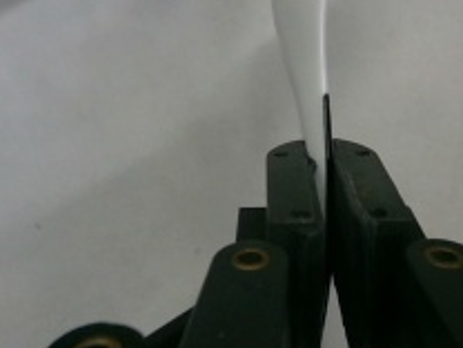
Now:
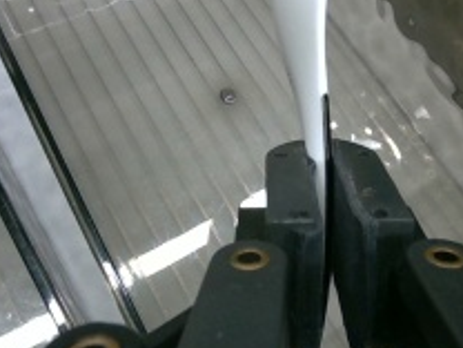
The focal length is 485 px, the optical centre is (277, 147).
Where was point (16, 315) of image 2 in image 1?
out of view
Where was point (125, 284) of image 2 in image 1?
out of view
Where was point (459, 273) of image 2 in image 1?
on the gripper
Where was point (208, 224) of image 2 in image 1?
out of view
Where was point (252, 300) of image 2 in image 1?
on the gripper
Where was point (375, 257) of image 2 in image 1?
on the gripper
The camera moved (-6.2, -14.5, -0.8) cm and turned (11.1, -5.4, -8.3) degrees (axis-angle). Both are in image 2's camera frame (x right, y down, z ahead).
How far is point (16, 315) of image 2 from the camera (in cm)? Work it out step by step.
Same point in image 1: out of view, so can't triangulate
Estimated depth ≈ 16.7 cm
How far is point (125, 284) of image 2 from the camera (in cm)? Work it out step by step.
Same point in image 1: out of view, so can't triangulate
Estimated depth ≈ 17.8 cm
